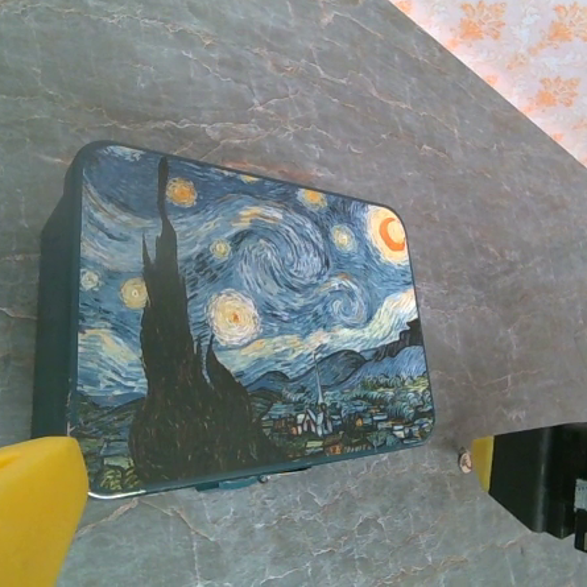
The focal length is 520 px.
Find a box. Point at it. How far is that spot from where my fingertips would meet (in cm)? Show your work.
Where the fingertips would meet: pixel (341, 463), depth ~ 9.4 cm
Box: pixel (228, 323), depth ~ 20.7 cm
Forward = object depth - fingertip depth = 20.7 - 9.4 = 11.3 cm
Right of the fingertips ~ -4.4 cm
Down from the fingertips ~ -1.4 cm
Straight-line distance = sqrt(forward**2 + right**2 + down**2) = sqrt(11.3**2 + (-4.4)**2 + (-1.4)**2) = 12.2 cm
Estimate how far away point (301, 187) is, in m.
0.25
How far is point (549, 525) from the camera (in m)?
0.29
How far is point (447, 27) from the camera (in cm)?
54.8
